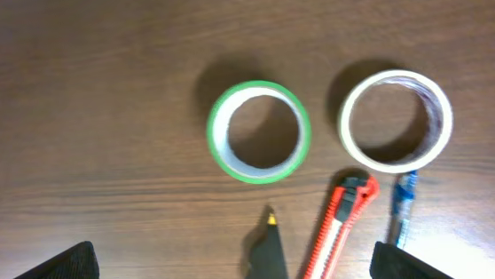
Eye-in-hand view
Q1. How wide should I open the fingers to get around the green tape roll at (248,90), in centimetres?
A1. 9.0

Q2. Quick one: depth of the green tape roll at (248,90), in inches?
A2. 10.2

